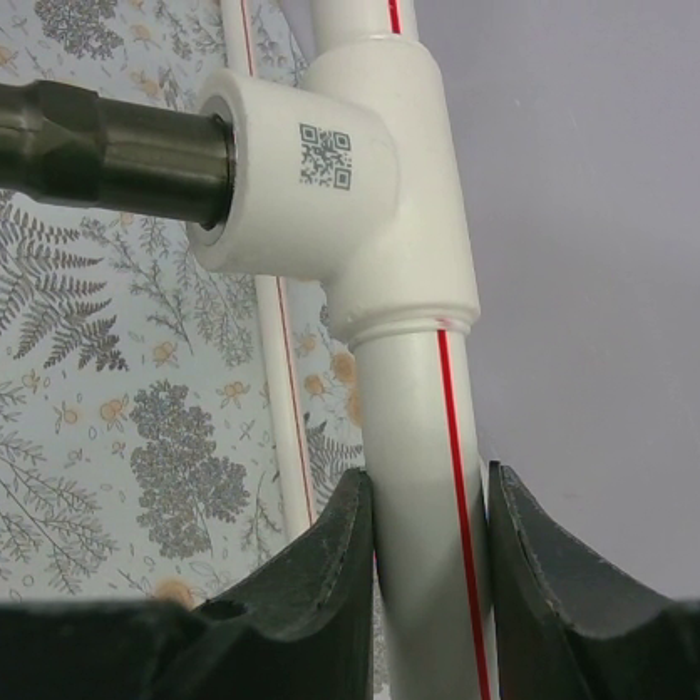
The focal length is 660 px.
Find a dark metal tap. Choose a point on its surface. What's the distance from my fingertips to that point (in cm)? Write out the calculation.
Where the fingertips would meet: pixel (438, 481), depth ≈ 14.9 cm
Dark metal tap: pixel (66, 143), depth ≈ 10.4 cm
Ahead = object depth − fingertip depth = 10.4 − 14.9 = -4.5 cm
Right of the fingertips ≈ -5.9 cm
Down from the fingertips ≈ -6.0 cm
Straight-line distance = √(ahead² + right² + down²) = √((-4.5)² + (-5.9)² + (-6.0)²) = 9.5 cm
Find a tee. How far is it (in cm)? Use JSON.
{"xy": [384, 151], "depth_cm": 13.1}
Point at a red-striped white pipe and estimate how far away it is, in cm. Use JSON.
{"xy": [417, 402], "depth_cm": 13.2}
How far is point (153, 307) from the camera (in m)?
0.493
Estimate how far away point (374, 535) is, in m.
0.108
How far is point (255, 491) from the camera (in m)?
0.525
